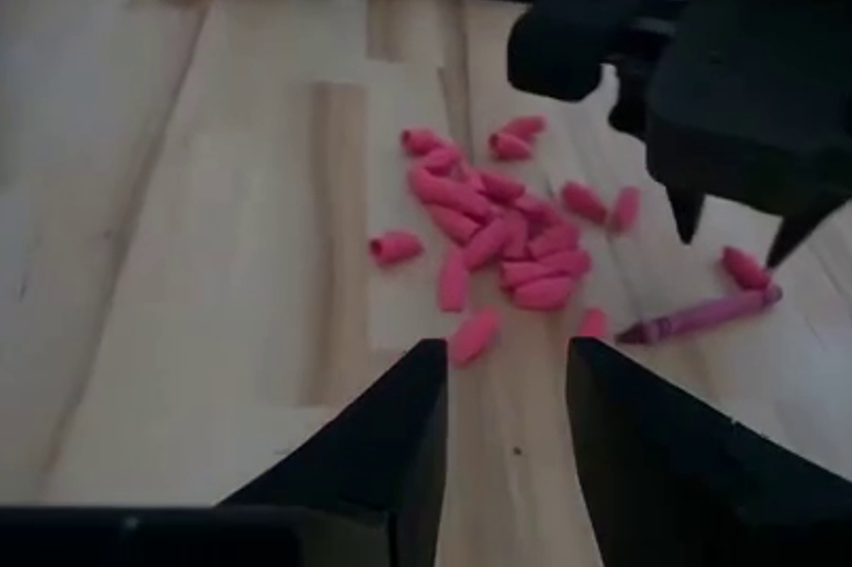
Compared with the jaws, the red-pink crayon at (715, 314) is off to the right.
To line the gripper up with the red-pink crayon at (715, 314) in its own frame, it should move 10.6 centimetres to the right and 7.6 centimetres down.
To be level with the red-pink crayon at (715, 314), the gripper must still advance 17.4 centimetres.
